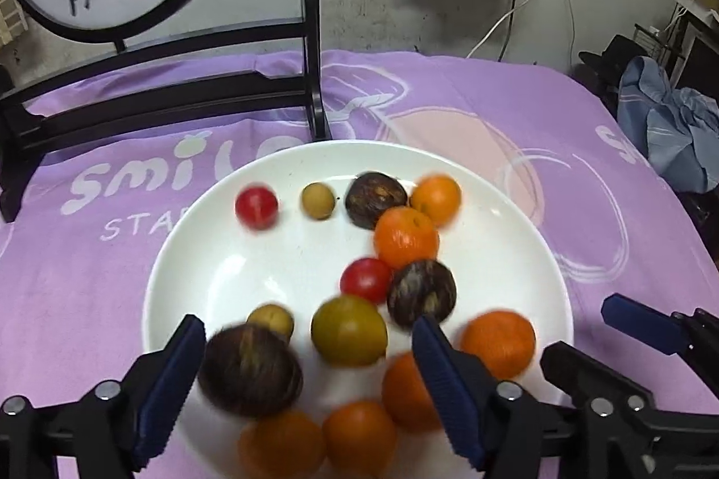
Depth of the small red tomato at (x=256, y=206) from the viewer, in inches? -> The distance between the lens and the small red tomato at (x=256, y=206) is 9.0in.
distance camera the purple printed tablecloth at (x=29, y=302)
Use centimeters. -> From where the picture was taken, the purple printed tablecloth at (x=29, y=302) is about 21.0cm away.
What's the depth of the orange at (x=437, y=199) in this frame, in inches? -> The depth of the orange at (x=437, y=199) is 8.9in.
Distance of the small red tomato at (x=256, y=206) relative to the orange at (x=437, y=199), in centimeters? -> The straight-line distance between the orange at (x=437, y=199) and the small red tomato at (x=256, y=206) is 12.1cm.
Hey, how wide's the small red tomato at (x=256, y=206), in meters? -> The real width of the small red tomato at (x=256, y=206) is roughly 0.030m.
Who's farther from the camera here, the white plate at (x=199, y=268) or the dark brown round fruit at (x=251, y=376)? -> Measured from the camera, the farther of the white plate at (x=199, y=268) and the dark brown round fruit at (x=251, y=376) is the white plate.
